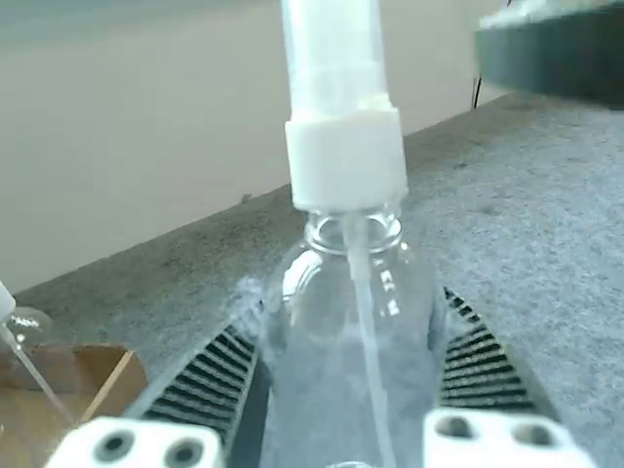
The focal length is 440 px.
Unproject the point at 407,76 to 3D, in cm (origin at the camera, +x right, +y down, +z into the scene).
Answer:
(12.7, -20.8, 59.0)

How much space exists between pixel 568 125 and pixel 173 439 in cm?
60.8

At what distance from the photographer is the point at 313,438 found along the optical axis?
10.3cm

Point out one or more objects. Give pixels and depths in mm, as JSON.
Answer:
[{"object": "bottle", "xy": [347, 331], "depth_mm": 95}]

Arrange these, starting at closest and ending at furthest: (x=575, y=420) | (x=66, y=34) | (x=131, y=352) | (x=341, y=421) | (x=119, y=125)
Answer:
(x=341, y=421)
(x=575, y=420)
(x=131, y=352)
(x=66, y=34)
(x=119, y=125)

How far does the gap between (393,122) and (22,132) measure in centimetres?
40.7

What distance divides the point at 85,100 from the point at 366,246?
398 millimetres

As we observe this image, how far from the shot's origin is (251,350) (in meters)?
0.100

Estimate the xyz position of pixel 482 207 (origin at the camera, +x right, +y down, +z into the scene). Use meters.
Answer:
(0.161, -0.024, 0.415)

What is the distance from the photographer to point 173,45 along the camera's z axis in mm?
428

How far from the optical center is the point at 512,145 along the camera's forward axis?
0.520 metres

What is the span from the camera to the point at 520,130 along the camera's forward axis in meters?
0.556

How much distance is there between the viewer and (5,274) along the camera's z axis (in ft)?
1.383

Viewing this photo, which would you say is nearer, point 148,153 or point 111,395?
point 111,395

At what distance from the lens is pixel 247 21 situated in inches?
18.01

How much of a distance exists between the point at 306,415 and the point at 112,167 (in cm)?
40.4

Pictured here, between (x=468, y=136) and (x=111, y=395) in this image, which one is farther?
(x=468, y=136)

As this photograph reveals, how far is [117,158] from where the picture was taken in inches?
17.22
